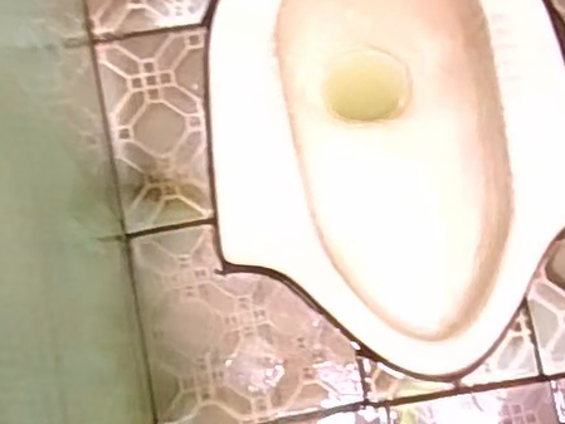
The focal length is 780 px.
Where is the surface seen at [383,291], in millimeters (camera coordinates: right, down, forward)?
(113, 89, 859)

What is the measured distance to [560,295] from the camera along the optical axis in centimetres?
77.6

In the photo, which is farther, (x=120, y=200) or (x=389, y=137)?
(x=389, y=137)

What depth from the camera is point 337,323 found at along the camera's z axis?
758 mm

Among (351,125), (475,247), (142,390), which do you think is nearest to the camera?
(142,390)

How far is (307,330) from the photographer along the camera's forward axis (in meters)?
0.756

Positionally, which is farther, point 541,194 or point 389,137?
point 389,137

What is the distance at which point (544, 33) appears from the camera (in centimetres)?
83.8

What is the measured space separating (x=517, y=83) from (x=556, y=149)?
0.081 m

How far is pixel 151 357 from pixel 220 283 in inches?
3.84

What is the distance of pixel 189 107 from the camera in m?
0.802

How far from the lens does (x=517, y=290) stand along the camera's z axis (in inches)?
30.54

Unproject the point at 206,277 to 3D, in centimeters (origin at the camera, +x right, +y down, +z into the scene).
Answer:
(-7.4, 6.5, 76.7)

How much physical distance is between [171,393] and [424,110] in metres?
0.425

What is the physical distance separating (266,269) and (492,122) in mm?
290

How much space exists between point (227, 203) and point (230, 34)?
0.179 meters

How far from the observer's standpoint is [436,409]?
891mm

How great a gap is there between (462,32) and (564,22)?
0.371 feet

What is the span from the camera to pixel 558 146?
80.9cm

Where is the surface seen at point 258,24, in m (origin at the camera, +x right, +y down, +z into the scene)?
(-0.024, -0.196, 0.823)

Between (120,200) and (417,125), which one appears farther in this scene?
(417,125)

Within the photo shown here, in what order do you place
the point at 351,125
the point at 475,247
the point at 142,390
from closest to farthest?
1. the point at 142,390
2. the point at 475,247
3. the point at 351,125

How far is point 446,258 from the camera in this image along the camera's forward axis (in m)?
0.839
